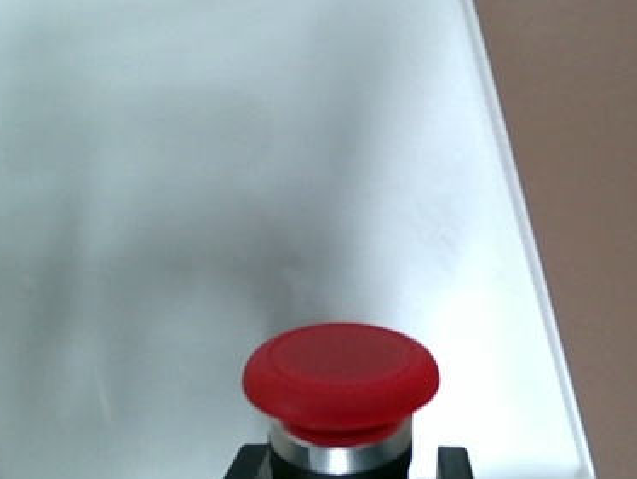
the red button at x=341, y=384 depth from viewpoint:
0.13 meters
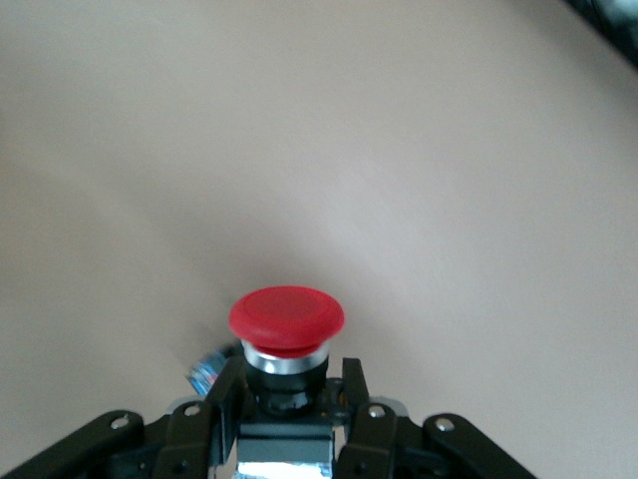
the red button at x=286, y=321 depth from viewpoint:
0.12 meters
